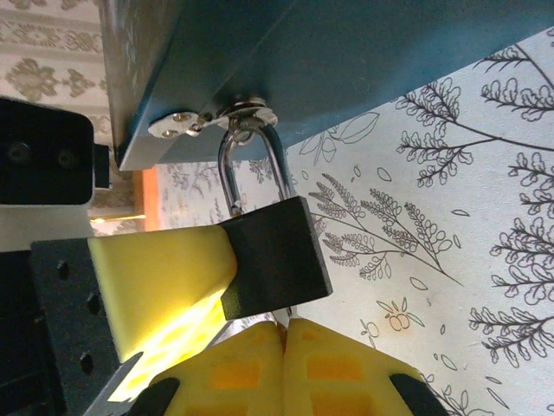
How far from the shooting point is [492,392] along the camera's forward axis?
0.088 meters

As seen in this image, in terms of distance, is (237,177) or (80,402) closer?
(80,402)

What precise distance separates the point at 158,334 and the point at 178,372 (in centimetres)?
1.4

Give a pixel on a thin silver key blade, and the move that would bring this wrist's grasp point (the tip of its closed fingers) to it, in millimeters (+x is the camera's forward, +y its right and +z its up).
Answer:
[290, 313], offset (1, 2, 6)

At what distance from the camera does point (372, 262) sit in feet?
0.403

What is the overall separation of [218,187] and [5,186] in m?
0.144

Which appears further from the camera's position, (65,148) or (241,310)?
(65,148)

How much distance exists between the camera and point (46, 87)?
576 mm

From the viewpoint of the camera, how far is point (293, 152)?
0.162m

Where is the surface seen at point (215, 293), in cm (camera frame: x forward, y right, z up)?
(8.8, -1.7, -2.2)

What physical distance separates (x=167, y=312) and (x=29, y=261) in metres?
0.068

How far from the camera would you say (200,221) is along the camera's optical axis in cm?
31.3

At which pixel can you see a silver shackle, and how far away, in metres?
(252, 165), 0.204 metres

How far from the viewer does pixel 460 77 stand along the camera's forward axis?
88 mm

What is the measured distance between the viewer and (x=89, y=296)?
0.079m

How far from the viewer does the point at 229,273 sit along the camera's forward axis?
0.300ft

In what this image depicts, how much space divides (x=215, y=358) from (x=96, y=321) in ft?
0.101

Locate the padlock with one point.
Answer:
(273, 255)

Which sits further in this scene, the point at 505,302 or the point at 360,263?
the point at 360,263

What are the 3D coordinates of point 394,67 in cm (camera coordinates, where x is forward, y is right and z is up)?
(8.4, 2.9, 3.5)
